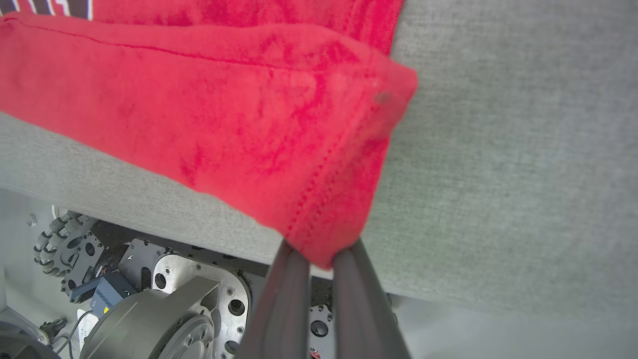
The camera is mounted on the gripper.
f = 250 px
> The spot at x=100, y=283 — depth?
43.2 cm
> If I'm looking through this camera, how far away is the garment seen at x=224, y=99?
9.7 cm
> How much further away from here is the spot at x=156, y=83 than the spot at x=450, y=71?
2.0 cm
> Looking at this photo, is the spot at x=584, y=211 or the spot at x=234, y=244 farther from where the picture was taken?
The spot at x=234, y=244
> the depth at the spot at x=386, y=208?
10.0 cm
